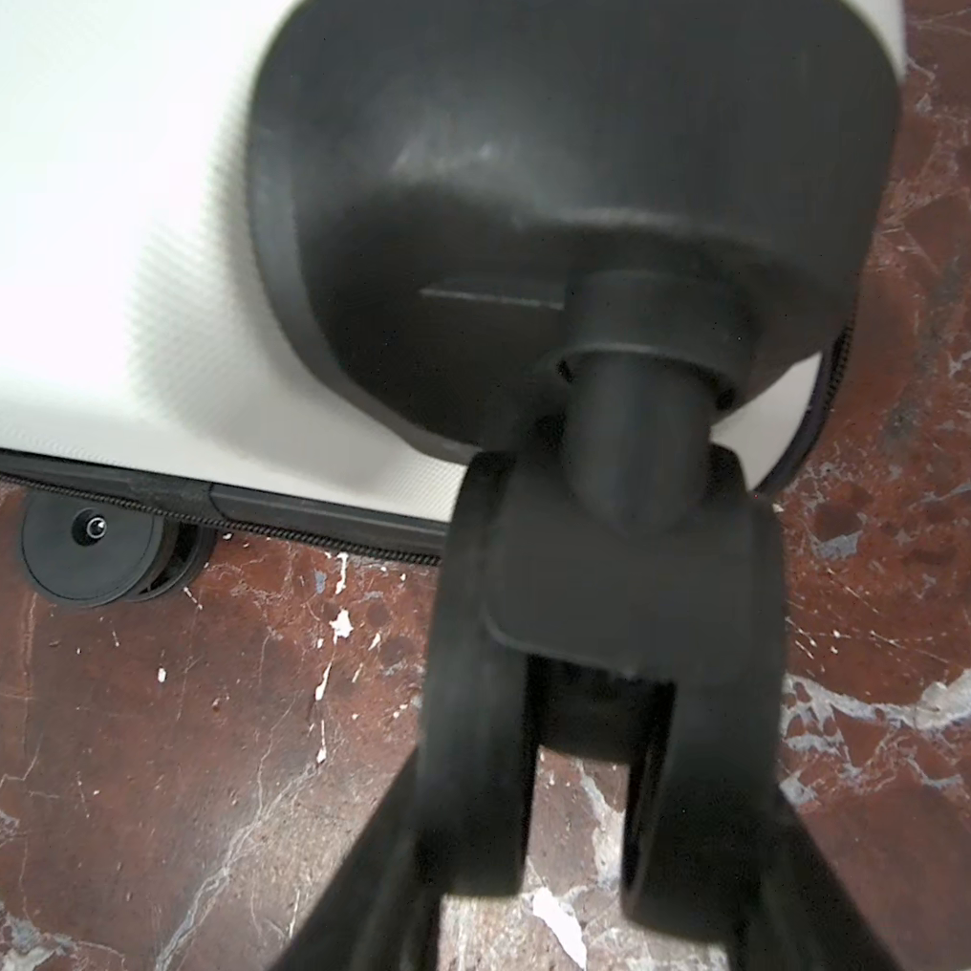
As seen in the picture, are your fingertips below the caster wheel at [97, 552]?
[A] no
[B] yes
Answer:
B
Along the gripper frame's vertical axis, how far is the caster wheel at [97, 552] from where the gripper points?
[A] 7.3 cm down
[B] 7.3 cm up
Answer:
A
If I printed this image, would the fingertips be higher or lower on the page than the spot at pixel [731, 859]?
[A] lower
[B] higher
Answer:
B
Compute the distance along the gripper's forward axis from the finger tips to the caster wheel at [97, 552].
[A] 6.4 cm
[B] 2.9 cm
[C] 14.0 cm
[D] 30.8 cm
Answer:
C
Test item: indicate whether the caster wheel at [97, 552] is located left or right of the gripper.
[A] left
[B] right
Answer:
A
